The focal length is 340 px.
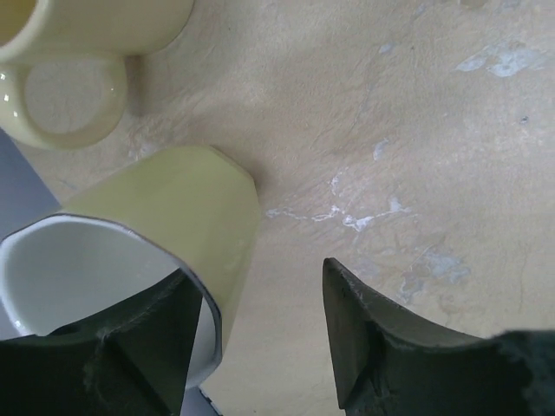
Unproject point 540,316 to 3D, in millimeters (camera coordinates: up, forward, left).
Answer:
(-72, 227, -176)

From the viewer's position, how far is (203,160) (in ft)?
0.553

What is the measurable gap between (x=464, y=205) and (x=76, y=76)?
24.2cm

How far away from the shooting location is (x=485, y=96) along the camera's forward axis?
171 mm

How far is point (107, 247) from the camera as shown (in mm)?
144

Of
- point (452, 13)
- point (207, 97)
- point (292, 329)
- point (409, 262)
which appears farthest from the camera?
point (292, 329)

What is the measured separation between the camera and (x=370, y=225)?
21.3cm

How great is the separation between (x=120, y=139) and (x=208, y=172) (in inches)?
3.46

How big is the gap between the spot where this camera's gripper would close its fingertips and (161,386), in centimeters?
6.6

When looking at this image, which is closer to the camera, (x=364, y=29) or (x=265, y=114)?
(x=364, y=29)

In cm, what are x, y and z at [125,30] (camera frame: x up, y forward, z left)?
(7.3, 13.6, 6.4)

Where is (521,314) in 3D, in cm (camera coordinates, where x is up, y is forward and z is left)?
(-7.0, 22.8, -16.4)

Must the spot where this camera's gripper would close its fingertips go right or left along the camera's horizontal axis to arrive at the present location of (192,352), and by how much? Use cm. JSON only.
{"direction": "left", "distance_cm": 2.7}

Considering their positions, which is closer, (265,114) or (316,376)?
(265,114)

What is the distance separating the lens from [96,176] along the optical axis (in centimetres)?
22.6

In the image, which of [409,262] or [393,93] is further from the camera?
[409,262]

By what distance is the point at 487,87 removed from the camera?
169 millimetres

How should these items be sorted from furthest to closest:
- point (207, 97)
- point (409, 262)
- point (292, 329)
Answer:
point (292, 329)
point (409, 262)
point (207, 97)

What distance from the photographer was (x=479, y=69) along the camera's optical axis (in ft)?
0.545

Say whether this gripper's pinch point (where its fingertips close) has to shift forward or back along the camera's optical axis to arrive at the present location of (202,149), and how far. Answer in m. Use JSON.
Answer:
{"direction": "forward", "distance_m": 0.040}

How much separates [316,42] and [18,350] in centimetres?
17.3

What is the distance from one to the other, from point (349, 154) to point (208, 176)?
0.275 ft

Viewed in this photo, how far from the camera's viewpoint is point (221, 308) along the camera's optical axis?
4.26 inches

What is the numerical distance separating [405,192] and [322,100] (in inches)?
2.89

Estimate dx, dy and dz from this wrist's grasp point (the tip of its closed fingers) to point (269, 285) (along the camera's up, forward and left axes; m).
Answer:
(-0.030, 0.099, 0.001)

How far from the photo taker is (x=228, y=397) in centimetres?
31.7

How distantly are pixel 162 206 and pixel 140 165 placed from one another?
42 millimetres
